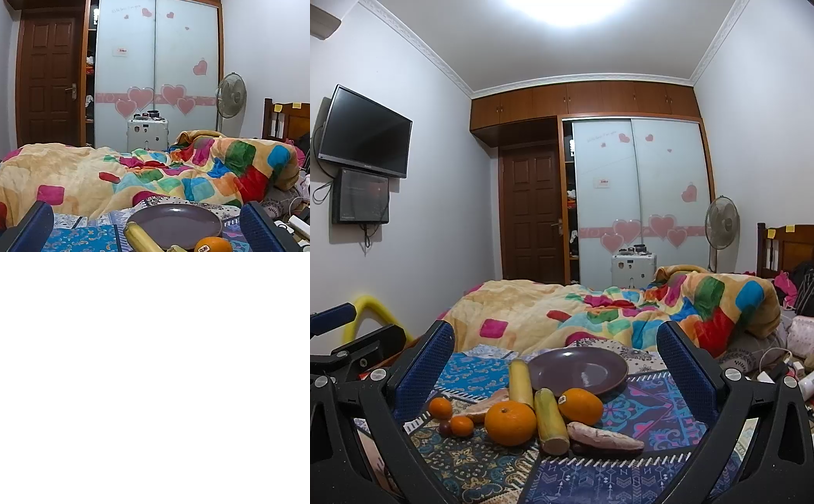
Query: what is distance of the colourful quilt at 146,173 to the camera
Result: 0.92 meters
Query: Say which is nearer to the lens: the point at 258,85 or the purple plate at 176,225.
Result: the purple plate at 176,225
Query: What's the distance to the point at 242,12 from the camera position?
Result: 2.05 meters
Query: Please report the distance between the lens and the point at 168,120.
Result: 2.39 meters
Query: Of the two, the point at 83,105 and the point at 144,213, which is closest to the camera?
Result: the point at 144,213
